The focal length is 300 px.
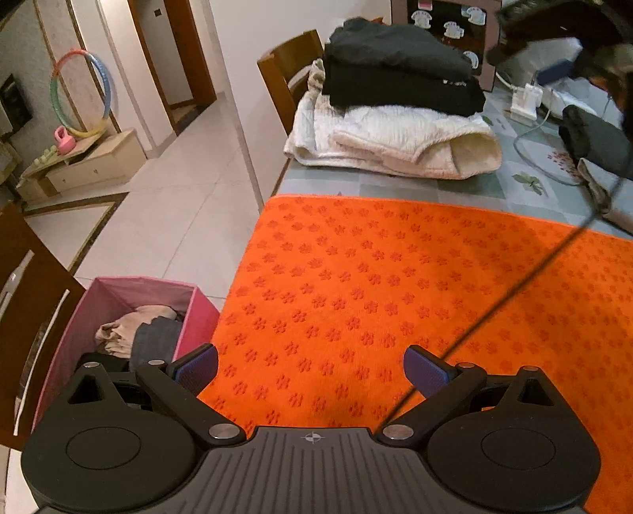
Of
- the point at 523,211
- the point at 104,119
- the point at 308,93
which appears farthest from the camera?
the point at 104,119

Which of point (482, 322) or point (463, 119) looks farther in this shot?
point (463, 119)

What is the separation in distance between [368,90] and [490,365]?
34.6 centimetres

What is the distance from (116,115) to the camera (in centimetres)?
180.9

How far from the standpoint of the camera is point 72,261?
1545mm

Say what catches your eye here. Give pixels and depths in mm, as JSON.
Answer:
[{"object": "wooden chair", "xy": [288, 67], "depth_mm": 502}, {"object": "orange mat", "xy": [395, 285], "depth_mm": 255}, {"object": "table", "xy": [395, 185], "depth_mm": 335}]

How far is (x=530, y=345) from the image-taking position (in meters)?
0.20

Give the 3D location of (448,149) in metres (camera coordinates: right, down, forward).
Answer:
(0.155, -0.143, 0.292)

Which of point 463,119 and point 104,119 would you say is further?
point 104,119

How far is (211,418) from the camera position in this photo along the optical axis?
0.215 ft

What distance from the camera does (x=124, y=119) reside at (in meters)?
1.84

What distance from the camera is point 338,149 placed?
34.7cm

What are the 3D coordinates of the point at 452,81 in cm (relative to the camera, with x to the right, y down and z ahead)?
(18.9, -26.3, 30.6)

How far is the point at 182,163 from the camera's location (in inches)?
77.49

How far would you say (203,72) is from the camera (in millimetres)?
2474

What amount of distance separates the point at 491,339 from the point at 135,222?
1.95m

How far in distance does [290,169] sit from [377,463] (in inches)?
14.57

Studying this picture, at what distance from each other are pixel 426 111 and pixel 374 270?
237 mm
